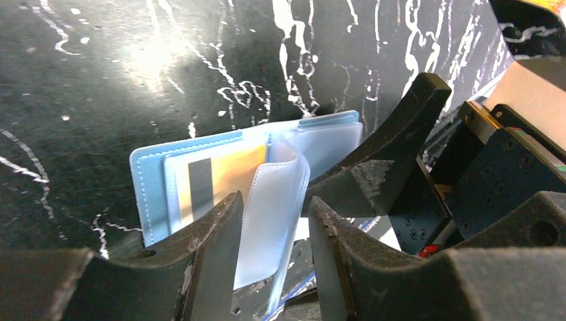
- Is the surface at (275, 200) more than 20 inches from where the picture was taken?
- No
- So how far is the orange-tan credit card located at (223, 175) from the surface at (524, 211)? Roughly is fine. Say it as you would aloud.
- Five inches
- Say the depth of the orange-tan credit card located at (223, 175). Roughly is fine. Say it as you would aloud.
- Six inches
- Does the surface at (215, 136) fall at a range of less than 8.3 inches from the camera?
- Yes
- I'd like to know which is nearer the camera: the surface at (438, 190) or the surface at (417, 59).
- The surface at (438, 190)
